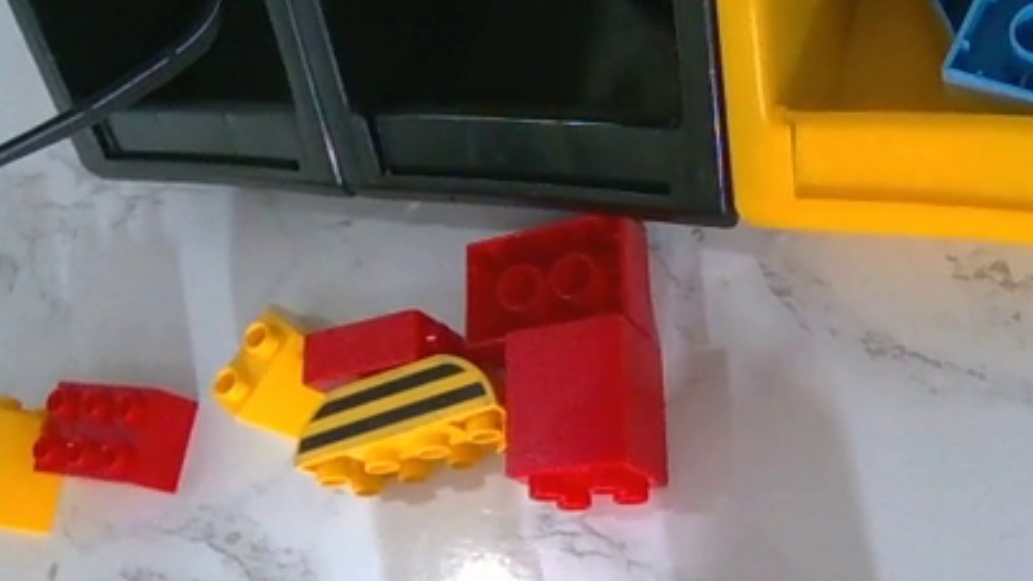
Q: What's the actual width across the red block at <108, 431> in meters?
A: 0.03 m
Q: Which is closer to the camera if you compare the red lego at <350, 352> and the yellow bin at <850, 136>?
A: the yellow bin
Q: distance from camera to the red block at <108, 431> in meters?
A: 0.32 m
